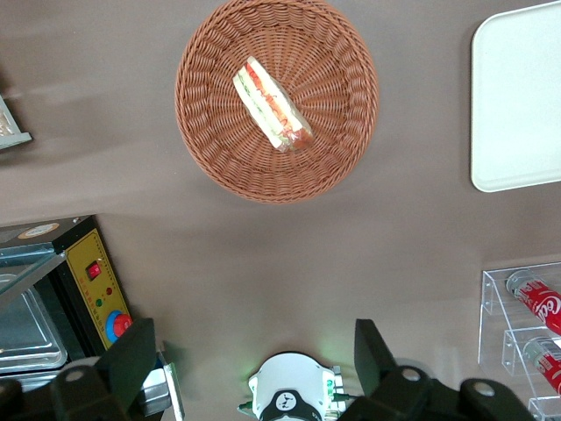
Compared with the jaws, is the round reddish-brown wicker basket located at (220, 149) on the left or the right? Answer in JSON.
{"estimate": "left"}
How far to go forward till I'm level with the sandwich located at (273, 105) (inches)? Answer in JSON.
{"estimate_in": 12.2}
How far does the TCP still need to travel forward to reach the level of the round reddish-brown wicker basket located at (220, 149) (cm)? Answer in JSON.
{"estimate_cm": 41.1}
